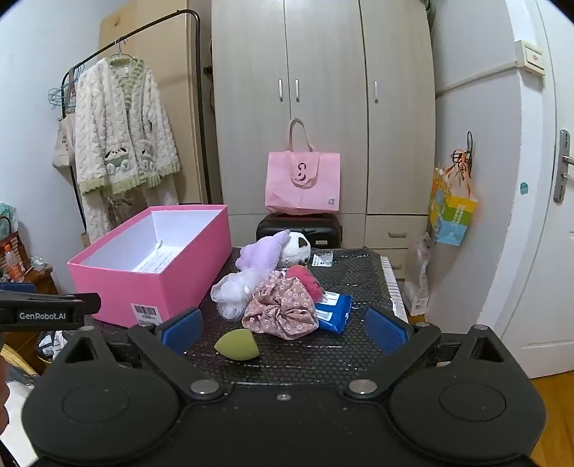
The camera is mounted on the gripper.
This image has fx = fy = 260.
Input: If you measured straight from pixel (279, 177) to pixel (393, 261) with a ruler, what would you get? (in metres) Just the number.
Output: 0.749
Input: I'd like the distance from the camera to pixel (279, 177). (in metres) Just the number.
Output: 1.113
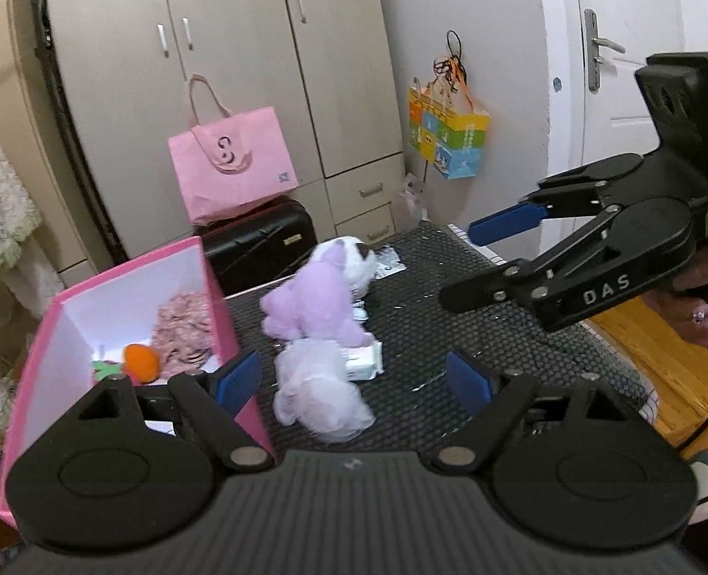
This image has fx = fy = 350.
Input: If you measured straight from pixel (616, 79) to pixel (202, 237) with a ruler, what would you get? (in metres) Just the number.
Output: 1.264
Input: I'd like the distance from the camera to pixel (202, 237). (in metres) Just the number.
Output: 0.920
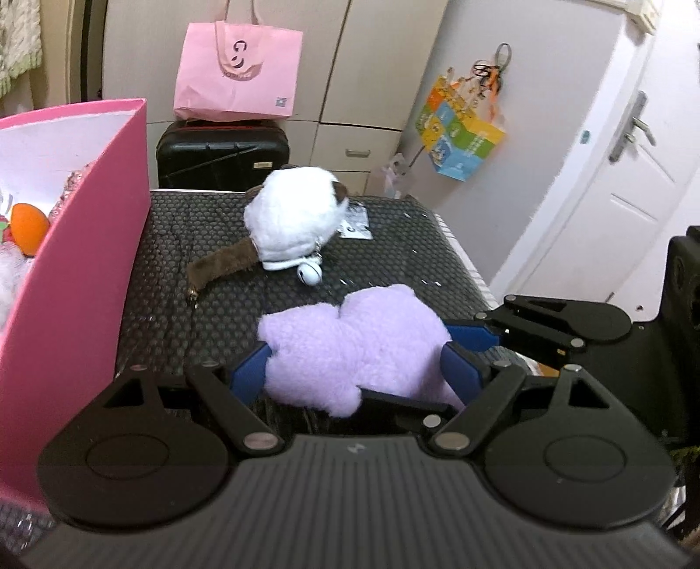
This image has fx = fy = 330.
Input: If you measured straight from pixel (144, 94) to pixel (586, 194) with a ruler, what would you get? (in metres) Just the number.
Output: 1.229
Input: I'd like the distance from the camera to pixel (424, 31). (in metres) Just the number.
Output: 0.870
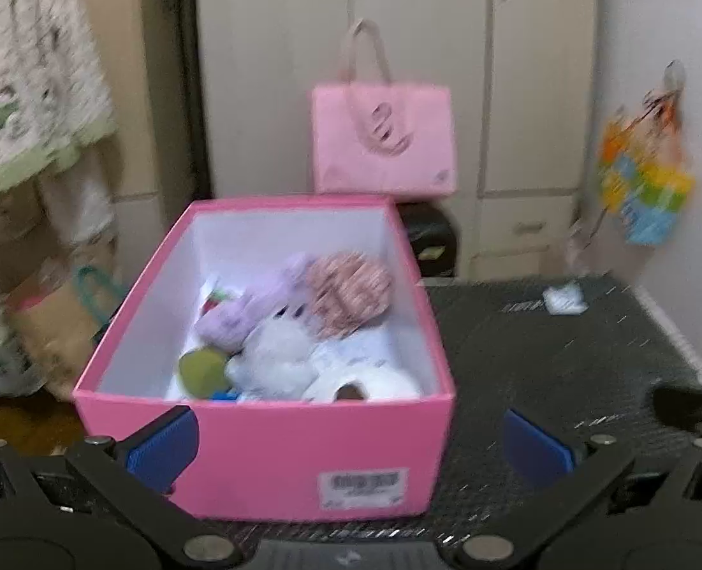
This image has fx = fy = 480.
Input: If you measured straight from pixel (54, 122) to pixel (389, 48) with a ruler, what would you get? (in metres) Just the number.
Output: 0.776
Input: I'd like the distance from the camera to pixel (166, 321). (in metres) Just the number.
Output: 0.365
